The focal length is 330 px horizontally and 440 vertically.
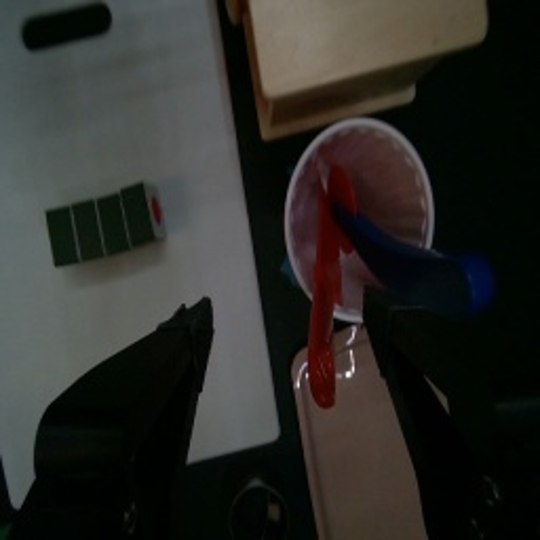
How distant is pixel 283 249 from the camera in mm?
318

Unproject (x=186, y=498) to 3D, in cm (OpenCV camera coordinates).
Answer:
(-8.9, 17.8, 34.1)

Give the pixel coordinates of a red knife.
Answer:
[325, 296]

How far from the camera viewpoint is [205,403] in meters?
0.33

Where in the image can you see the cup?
[363,195]

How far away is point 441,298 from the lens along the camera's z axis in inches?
6.64

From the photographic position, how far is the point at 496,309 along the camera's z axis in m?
0.34

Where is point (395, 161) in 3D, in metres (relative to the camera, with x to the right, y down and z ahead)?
(0.091, -0.060, 0.242)

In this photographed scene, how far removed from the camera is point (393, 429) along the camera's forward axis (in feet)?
1.14

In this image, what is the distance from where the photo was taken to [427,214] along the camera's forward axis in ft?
0.78

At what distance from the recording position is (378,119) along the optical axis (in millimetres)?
309

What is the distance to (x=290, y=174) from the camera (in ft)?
1.01

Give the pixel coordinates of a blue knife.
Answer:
[422,264]
